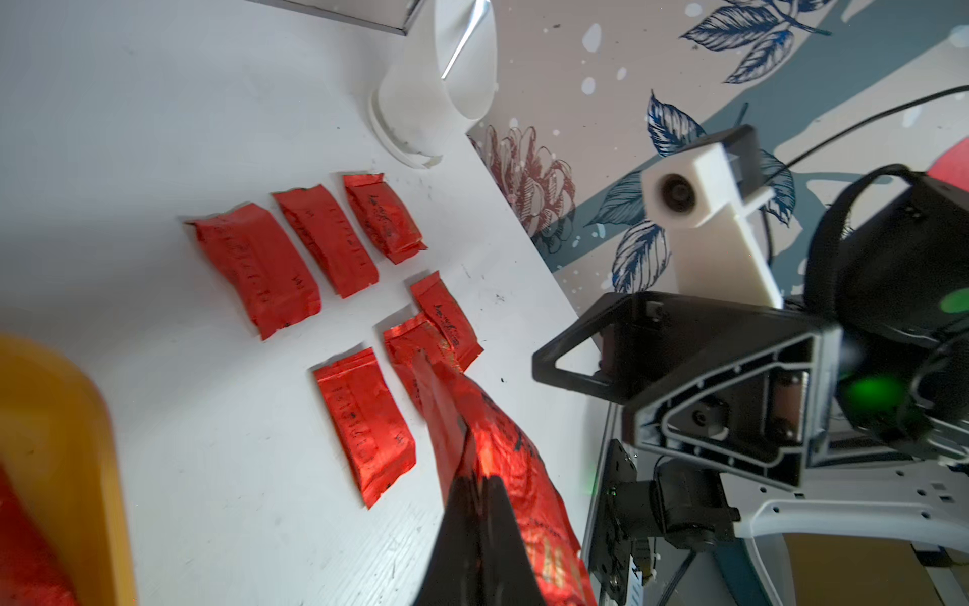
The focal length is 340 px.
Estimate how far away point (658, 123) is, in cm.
54.7
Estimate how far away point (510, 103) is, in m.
0.64
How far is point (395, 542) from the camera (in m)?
0.27
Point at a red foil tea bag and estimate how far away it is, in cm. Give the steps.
Position in the image: (371, 427)
Edges: (340, 440), (401, 415)
Size in pixels = √((401 − 340)² + (440 − 415)²) = 66 px
Real size ≈ 5.1 cm
Depth = focal length × real size / size in pixels = 340 × 5.1 / 66 = 26.3 cm
